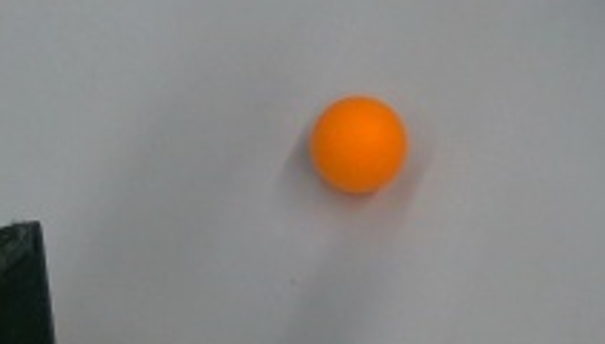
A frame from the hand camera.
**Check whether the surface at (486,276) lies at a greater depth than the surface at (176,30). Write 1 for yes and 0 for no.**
0

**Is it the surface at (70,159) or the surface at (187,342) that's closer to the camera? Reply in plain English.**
The surface at (187,342) is nearer.

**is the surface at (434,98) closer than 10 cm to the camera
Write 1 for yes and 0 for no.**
0

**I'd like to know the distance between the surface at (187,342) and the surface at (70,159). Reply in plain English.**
About 11.2 cm.

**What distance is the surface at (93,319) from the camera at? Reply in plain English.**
It's 27.2 cm away.

